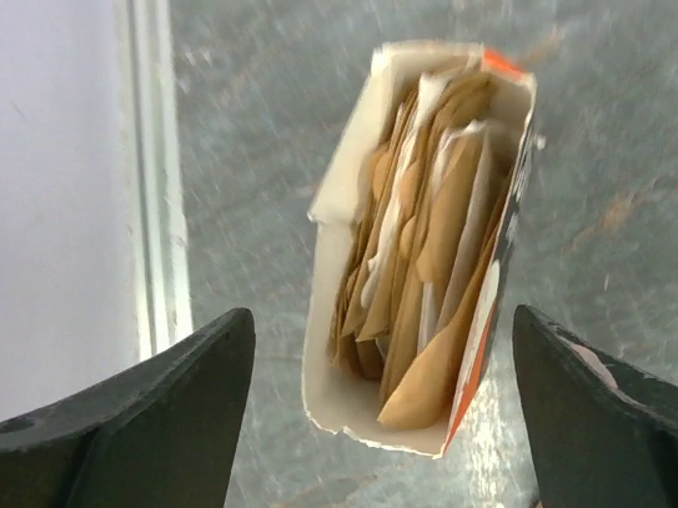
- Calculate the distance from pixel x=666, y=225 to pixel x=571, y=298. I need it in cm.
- 6.2 cm
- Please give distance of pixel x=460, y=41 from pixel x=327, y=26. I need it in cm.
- 8.4 cm
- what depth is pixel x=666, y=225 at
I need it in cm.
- 27.0 cm
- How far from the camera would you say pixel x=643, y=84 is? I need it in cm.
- 27.4 cm
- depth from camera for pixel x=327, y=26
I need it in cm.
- 33.7 cm
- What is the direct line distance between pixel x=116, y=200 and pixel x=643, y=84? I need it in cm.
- 36.8 cm
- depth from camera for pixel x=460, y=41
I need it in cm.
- 30.8 cm
